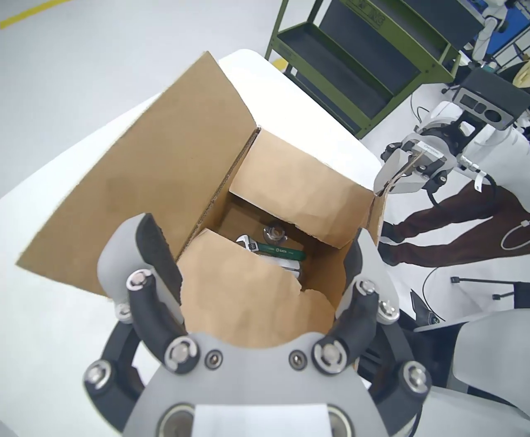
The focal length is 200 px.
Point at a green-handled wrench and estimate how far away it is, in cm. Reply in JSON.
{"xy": [282, 252], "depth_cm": 41.5}
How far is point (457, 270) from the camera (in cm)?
142.1
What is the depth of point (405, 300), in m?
0.816
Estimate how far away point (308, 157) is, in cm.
33.3
